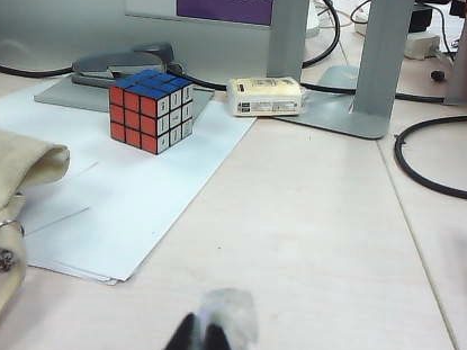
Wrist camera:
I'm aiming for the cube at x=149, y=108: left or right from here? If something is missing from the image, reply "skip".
Left, no doubt.
